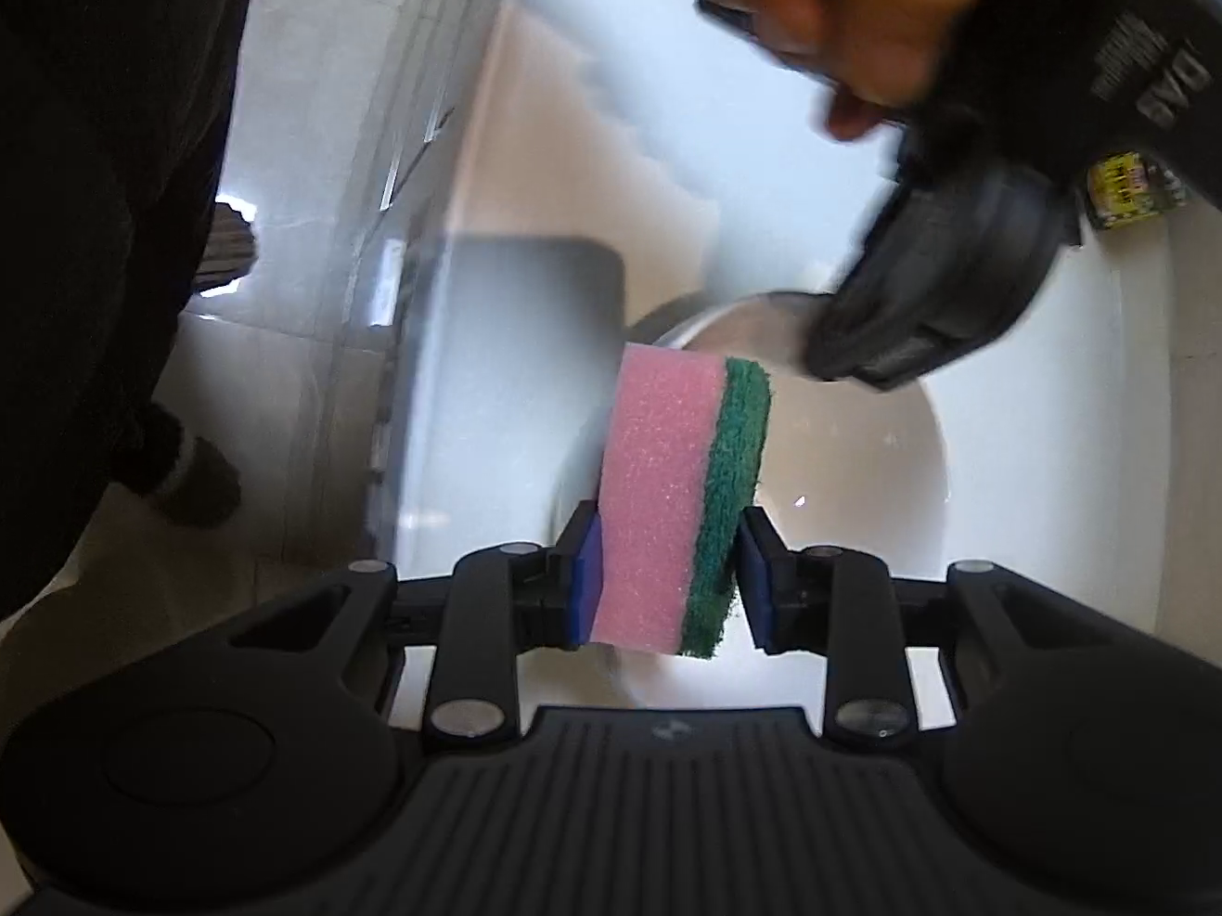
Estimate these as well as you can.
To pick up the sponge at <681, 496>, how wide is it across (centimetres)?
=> 2.7 cm
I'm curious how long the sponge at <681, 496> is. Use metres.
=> 0.059 m
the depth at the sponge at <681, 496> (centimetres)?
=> 12.9 cm
